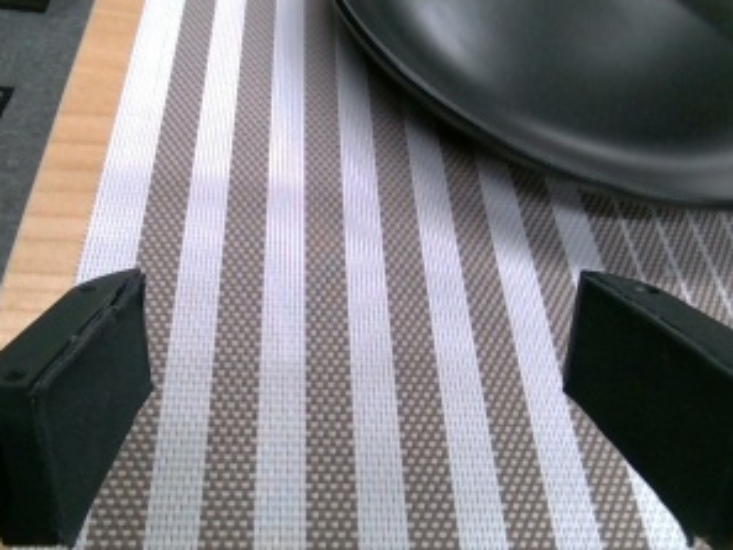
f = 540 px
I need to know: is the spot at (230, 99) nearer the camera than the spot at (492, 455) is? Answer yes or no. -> no
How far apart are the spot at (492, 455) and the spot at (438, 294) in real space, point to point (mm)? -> 44
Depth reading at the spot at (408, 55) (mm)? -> 189
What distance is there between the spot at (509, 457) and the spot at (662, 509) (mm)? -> 38
